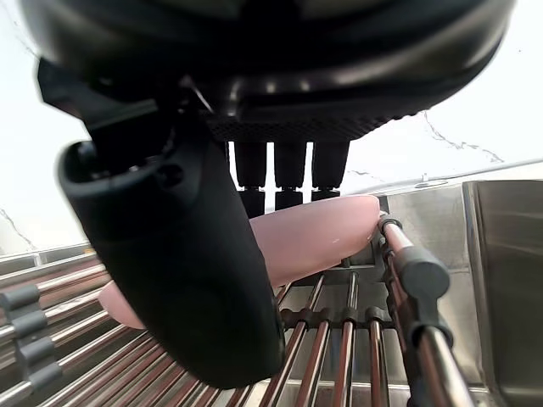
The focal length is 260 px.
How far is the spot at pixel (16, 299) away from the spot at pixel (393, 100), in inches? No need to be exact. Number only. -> 9
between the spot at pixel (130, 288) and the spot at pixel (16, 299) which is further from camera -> spot at pixel (16, 299)
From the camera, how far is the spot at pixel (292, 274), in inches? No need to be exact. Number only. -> 4
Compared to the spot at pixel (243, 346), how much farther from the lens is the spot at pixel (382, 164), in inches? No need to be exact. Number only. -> 12
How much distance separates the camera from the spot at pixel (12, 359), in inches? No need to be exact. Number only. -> 5
